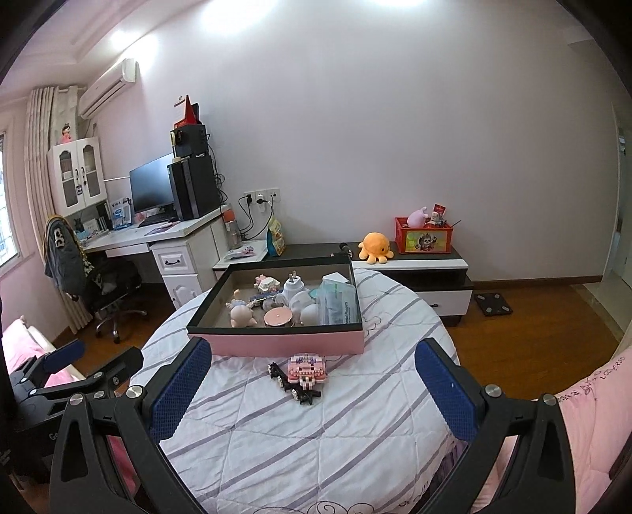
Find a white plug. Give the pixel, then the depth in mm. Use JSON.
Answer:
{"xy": [294, 286], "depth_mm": 448}

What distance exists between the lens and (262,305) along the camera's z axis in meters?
0.46

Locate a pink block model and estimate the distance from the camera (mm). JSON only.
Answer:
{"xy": [306, 367], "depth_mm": 307}

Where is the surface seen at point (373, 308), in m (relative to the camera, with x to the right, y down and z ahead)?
(0.116, 0.070, 0.439)

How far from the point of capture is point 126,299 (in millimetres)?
1783

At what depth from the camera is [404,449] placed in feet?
0.66

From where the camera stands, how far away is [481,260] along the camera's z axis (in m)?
1.48

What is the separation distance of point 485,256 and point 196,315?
1.83 m

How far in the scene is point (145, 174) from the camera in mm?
1401

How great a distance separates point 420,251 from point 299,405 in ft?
4.15

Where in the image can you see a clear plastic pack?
(339, 306)

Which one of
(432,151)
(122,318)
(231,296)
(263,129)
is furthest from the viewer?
(122,318)

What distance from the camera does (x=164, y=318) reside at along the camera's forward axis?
66.43 inches

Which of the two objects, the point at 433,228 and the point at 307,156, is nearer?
the point at 433,228

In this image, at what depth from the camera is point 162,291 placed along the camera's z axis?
2.06 meters

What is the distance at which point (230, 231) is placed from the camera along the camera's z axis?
5.067ft

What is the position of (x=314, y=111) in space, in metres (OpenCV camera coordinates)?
(0.017, -0.966, 1.247)

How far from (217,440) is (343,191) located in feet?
4.74

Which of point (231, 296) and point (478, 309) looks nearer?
point (231, 296)

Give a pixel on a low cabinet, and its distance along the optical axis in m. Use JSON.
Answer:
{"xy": [415, 265], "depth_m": 1.217}

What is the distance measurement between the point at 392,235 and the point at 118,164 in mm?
2438
